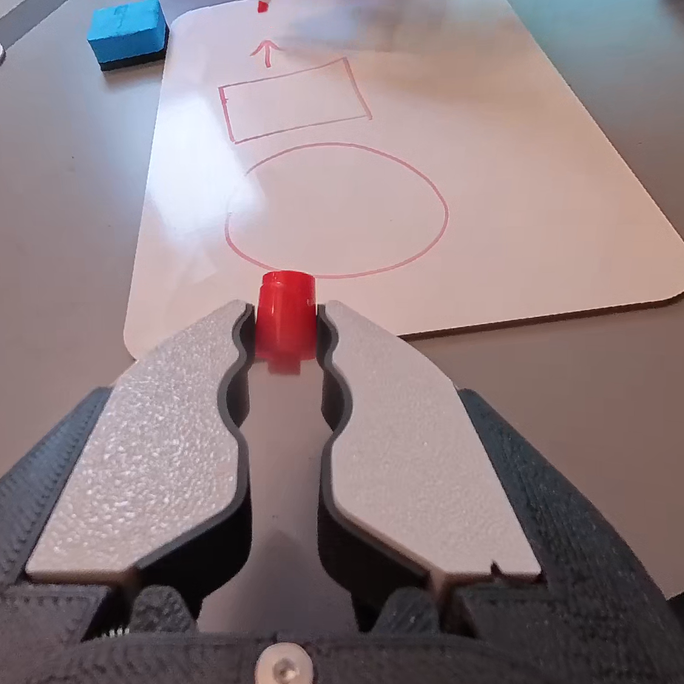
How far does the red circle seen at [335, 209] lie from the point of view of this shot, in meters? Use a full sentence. From the lens, the red circle seen at [335, 209] is about 0.239 meters away.
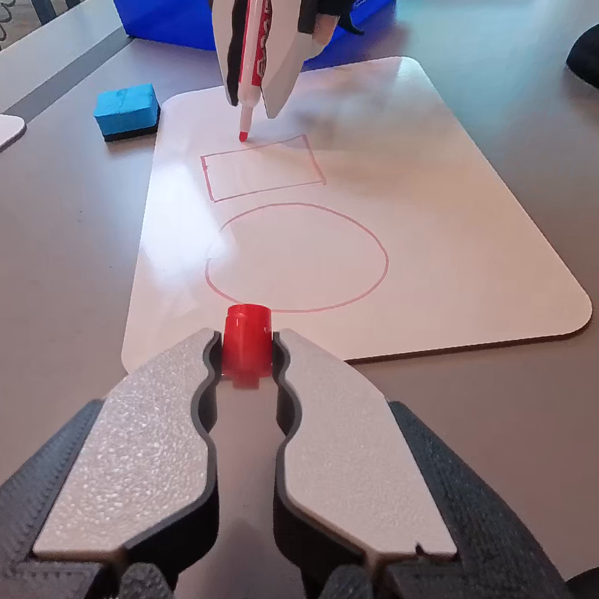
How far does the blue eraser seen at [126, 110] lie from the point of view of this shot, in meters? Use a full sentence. From the lens, the blue eraser seen at [126, 110] is about 0.347 meters away.
